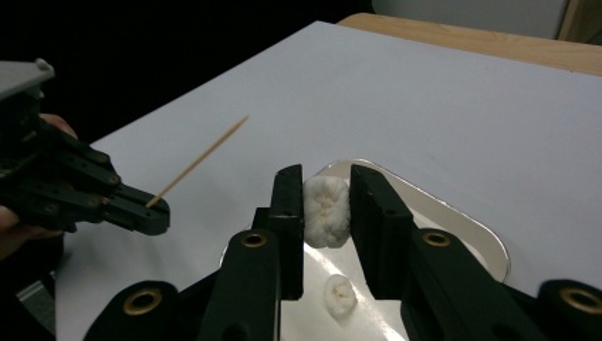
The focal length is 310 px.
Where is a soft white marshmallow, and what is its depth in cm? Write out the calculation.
Location: (324, 212)
Endpoints: (327, 176), (327, 246)
Span in the image = 246 − 176 = 70 px
Physical span ≈ 2.2 cm
Depth = focal length × physical span ÷ span in the image = 310 × 2.2 ÷ 70 = 9.7 cm
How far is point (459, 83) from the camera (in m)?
0.333
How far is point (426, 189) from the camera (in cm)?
24.5
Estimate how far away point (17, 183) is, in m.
0.192
